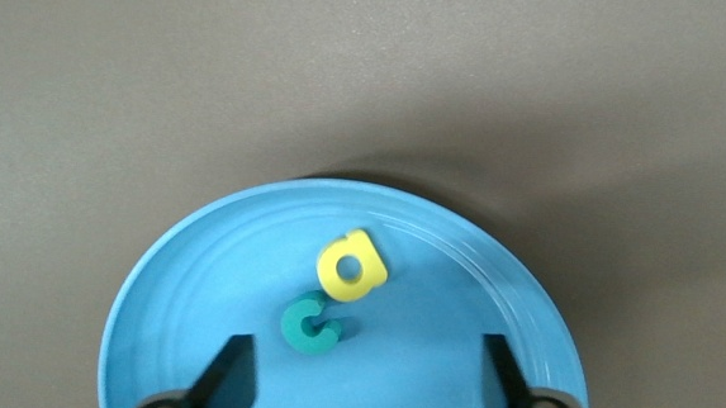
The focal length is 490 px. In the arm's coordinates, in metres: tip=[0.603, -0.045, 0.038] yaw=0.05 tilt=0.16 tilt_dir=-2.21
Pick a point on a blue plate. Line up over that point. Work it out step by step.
Blue plate: pixel (393, 397)
Where the gripper would land: (384, 296)
Error right in the image ≈ 0.003 m
Error up in the image ≈ -0.047 m
Image right, in the arm's axes = (cos(yaw), sin(yaw)) = (cos(0.05), sin(0.05)) = (0.999, 0.050)
Image up, in the arm's axes = (-sin(yaw), cos(yaw)) = (-0.050, 0.999)
Move = error right × image right + error up × image up = 0.003 × (0.999, 0.050) + (-0.047) × (-0.050, 0.999) = (0.005, -0.047) m
Target = tip + move = (0.603, -0.045) + (0.005, -0.047) = (0.608, -0.092) m
Distance to move = √(0.005² + (-0.047)²) = 0.047 m
Lined up to begin with (within 0.02 m)? 0.047 ≥ 0.02, so no
